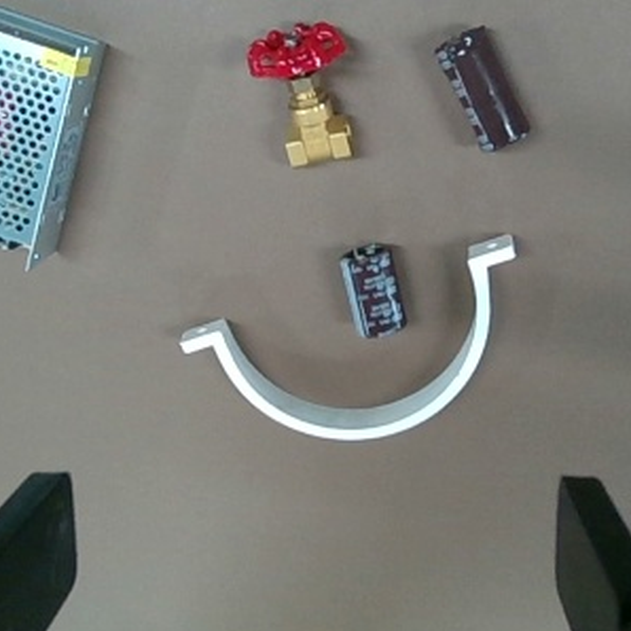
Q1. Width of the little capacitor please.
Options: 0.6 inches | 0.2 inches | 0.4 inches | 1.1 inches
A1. 1.1 inches

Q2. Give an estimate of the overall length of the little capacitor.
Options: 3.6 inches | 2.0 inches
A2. 2.0 inches

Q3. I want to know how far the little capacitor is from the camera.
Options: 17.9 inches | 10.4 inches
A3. 17.9 inches

